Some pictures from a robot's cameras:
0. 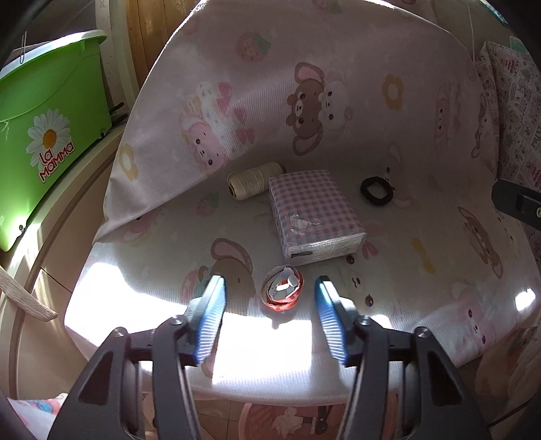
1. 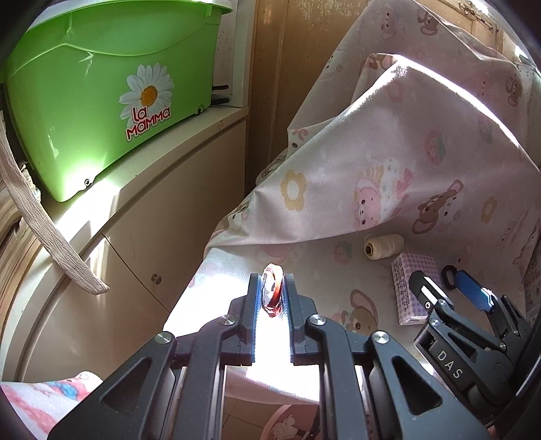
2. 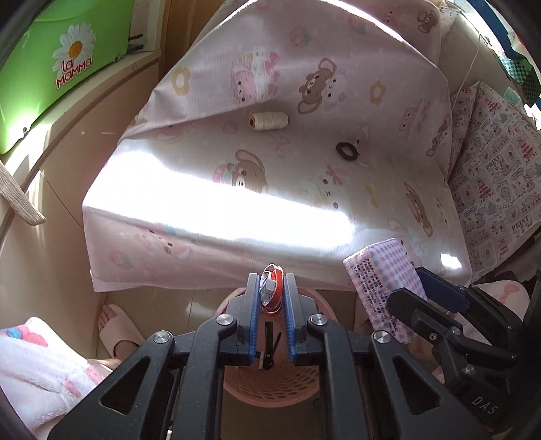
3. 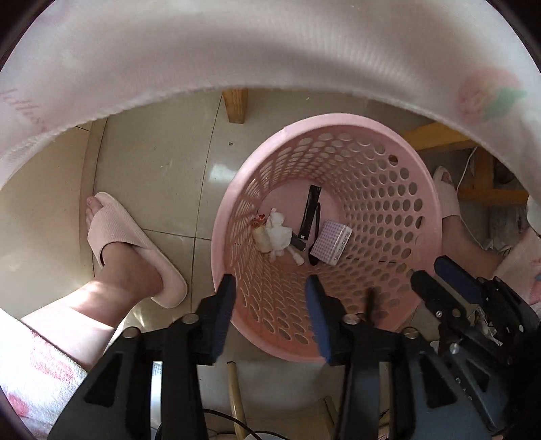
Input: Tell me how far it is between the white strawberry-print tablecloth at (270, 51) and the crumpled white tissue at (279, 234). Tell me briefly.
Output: 0.340 m
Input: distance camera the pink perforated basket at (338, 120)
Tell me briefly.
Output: 0.149 m.
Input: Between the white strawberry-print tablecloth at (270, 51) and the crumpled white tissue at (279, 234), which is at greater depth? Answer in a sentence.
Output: I'd go with the crumpled white tissue.
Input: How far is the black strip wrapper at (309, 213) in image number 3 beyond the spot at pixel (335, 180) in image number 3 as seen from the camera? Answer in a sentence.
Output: It's 0.057 m deeper.
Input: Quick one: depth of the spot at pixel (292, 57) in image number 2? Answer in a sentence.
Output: I'd say 0.177 m.
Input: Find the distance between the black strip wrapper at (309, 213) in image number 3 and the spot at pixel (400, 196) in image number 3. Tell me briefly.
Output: About 0.182 m.
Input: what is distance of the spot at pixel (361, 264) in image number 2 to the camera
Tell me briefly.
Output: 0.128 m.
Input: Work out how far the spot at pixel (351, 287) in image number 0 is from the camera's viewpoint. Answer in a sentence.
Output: It's roughly 0.127 m from the lens.
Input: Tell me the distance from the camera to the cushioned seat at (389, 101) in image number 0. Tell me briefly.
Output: Around 0.153 m.
